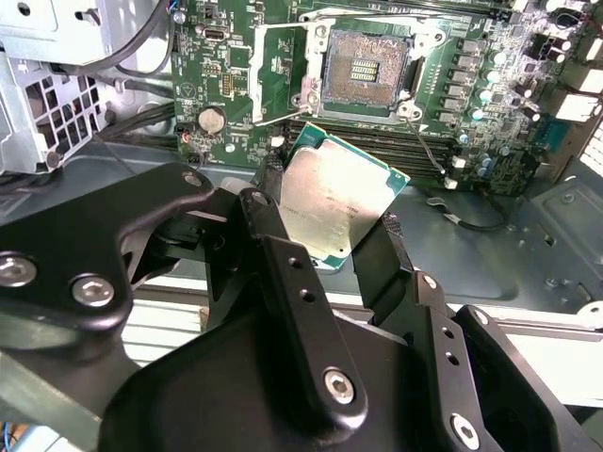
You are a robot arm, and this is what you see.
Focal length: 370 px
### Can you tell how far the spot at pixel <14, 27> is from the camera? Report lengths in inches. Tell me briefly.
About 7.5 in.

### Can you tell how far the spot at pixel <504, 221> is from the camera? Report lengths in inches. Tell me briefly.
About 11.4 in.

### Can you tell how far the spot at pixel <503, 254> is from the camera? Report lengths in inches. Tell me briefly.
About 10.5 in.

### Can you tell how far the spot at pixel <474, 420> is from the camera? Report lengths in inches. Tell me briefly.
About 2.8 in.

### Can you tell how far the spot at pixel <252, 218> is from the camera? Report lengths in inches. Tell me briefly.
About 4.0 in.

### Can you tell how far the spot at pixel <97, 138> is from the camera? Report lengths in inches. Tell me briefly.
About 11.8 in.

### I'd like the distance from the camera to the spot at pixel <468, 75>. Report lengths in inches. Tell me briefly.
Roughly 10.8 in from the viewpoint.

